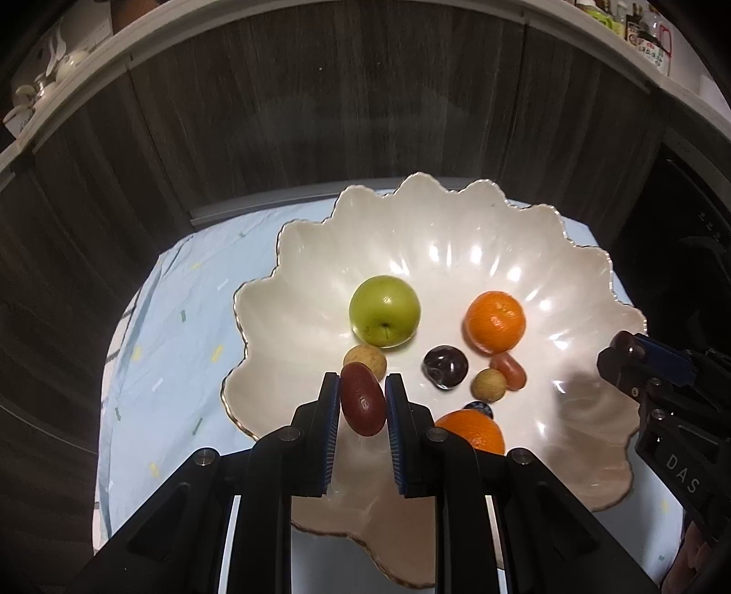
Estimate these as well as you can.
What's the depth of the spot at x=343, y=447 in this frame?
6.1 inches

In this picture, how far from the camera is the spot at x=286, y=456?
2.7 inches

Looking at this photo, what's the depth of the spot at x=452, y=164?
16.3 inches

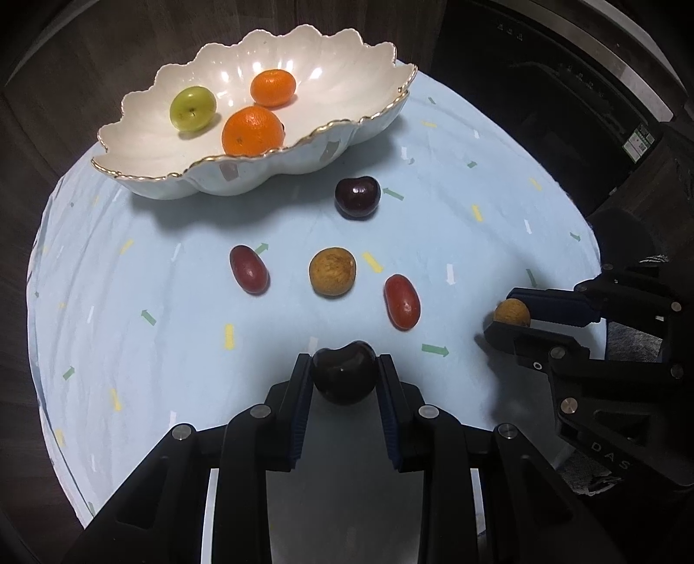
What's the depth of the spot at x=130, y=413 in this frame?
4.6 inches

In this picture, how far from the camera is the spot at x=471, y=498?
1.7 inches

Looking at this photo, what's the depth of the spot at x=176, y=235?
6.5 inches

